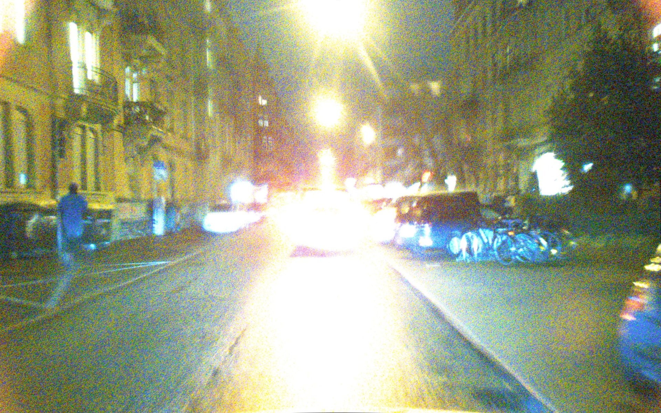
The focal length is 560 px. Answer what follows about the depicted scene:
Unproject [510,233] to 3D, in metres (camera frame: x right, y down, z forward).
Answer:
(3.95, 0.66, 12.54)

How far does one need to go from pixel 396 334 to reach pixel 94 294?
17.6 feet

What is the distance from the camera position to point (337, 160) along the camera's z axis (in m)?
50.9

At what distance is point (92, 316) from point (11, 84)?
374 inches

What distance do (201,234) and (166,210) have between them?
213 cm

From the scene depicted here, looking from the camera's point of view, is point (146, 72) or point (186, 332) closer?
point (186, 332)

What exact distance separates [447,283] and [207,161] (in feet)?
95.8

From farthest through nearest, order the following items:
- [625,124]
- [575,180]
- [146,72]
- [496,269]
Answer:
1. [146,72]
2. [575,180]
3. [625,124]
4. [496,269]

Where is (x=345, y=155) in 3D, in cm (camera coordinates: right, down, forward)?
(83, -417, 5081)

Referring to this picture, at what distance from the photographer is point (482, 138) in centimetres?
4212

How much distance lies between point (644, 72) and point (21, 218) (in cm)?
1737

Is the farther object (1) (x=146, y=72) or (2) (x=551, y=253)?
(1) (x=146, y=72)

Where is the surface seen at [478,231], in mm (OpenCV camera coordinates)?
(3475, 656, 13528)

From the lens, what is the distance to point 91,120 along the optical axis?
1874 cm

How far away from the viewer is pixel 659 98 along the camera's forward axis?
1622cm

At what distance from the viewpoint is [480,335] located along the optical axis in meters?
6.81

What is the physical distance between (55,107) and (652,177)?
1799cm

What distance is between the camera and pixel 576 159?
17.6 meters

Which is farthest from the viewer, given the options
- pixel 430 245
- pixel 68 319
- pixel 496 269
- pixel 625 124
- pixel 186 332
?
pixel 625 124

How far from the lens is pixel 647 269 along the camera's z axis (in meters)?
4.08

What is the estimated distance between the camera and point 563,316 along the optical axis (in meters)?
7.19

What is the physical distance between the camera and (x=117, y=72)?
69.6 ft

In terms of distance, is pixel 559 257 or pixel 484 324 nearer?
pixel 484 324
